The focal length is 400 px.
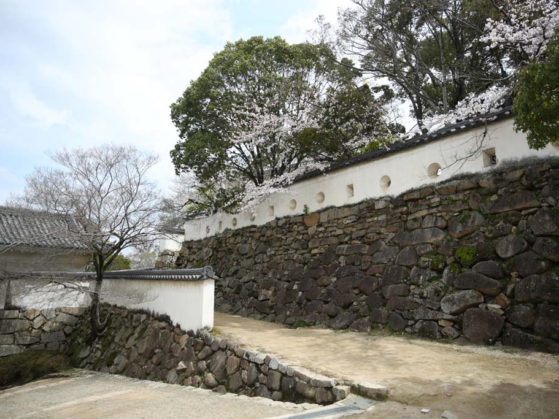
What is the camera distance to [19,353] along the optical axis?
1150 centimetres

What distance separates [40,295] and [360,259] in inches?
389

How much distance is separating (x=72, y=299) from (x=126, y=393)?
7.34 metres

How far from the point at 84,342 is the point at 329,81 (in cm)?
1057

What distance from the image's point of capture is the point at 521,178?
636cm

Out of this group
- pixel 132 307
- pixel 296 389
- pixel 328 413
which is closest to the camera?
pixel 328 413

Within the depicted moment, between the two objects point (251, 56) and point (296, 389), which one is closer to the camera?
point (296, 389)

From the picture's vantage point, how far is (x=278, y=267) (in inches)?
425

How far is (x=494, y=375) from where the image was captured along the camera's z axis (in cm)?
467

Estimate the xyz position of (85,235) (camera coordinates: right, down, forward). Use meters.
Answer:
(-4.75, 0.63, 9.93)

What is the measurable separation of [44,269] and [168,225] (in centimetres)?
528

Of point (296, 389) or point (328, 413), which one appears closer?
point (328, 413)

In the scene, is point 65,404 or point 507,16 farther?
point 507,16

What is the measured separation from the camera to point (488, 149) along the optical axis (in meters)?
6.89

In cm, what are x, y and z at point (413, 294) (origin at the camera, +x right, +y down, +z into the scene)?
(240, 153, 723)

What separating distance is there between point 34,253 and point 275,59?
9795mm

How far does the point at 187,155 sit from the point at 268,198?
8.77 ft

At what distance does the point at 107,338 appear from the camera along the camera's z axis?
1099 centimetres

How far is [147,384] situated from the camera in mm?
7345

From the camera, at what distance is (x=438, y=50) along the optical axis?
45.5 ft

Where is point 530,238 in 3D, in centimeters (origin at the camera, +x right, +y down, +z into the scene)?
(375, 43, 601)

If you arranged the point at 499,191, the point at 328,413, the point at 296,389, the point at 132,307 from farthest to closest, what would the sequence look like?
the point at 132,307
the point at 499,191
the point at 296,389
the point at 328,413

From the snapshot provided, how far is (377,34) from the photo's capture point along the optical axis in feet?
43.0
